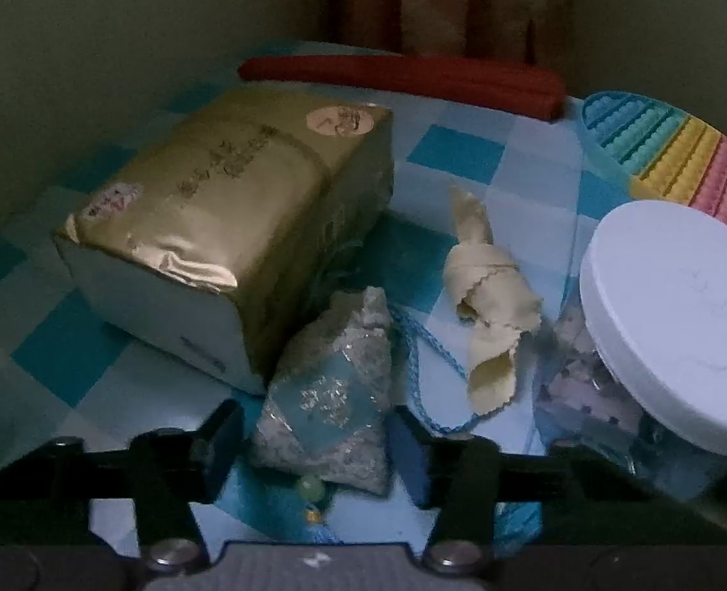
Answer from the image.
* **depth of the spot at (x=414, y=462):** 4.7 in
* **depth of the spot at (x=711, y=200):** 10.5 in
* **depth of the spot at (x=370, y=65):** 14.3 in
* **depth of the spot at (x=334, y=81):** 14.2 in
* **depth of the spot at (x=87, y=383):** 6.9 in
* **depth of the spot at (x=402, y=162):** 11.2 in
